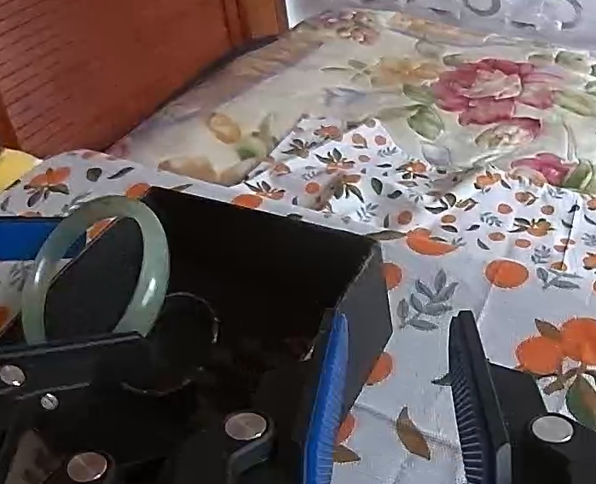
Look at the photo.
Input: What's the range from the camera to the spot at (x=14, y=348)? Roughly is fine. Reply in plain English.
Output: About 13 cm.
Input: From this vantage point, how far off is the spot at (x=4, y=70)? Roughly is fine. Reply in plain English.
Output: About 82 cm from the camera.
Input: Is the gap between the camera and the spot at (x=248, y=246) smaller than 50 cm? Answer yes or no.
Output: Yes
